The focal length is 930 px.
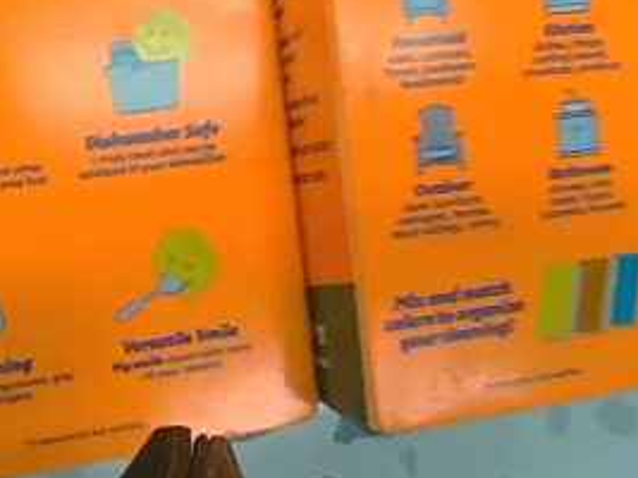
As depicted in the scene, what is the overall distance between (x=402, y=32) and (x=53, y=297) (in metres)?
0.09

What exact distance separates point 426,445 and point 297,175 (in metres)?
0.10

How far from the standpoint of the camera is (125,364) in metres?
0.19

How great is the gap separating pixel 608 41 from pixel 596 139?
0.02m

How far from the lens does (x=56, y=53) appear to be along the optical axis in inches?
7.34

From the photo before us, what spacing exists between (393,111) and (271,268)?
1.71 inches

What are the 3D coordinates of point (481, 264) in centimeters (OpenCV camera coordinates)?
(3.2, 0.5, 18.8)

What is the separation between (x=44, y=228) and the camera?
0.19 m

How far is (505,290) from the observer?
189 millimetres

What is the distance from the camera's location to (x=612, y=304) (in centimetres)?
19.7

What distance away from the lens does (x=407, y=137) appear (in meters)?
0.18

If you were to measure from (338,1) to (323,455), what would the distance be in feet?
0.42

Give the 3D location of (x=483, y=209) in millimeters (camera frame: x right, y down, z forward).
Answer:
(32, -6, 188)

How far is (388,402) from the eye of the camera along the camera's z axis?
183 mm

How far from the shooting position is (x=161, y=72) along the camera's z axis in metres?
0.19

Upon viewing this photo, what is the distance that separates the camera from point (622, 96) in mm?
196

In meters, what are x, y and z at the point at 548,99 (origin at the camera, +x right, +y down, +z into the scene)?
(0.045, -0.028, 0.191)

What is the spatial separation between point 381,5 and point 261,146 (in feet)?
0.13
